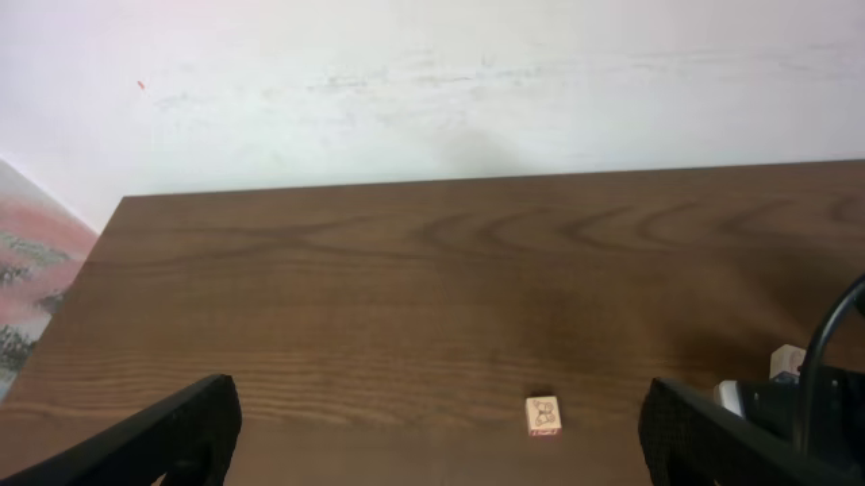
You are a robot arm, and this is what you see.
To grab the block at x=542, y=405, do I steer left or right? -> right
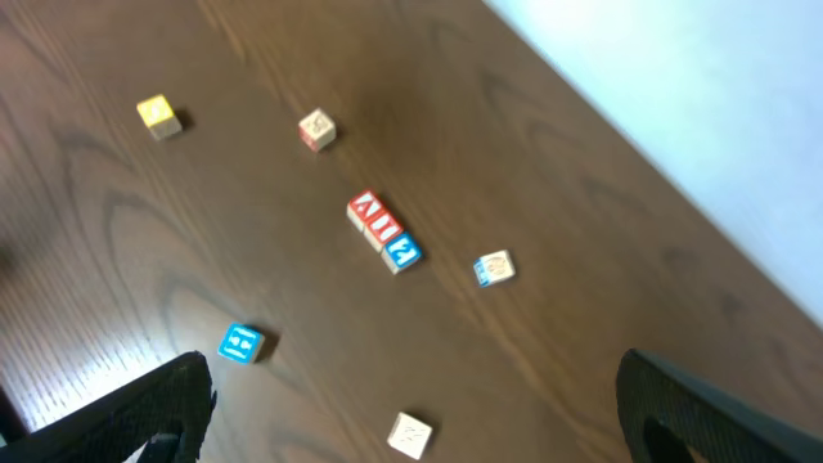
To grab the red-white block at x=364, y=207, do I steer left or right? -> left
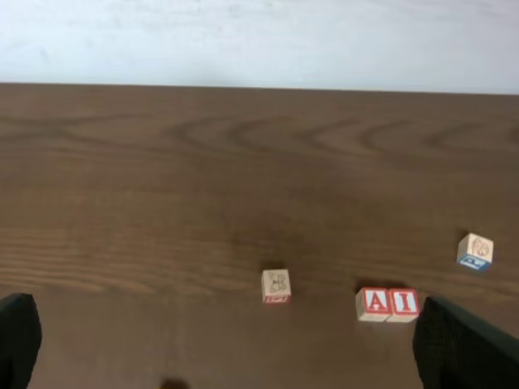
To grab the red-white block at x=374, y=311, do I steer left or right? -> right
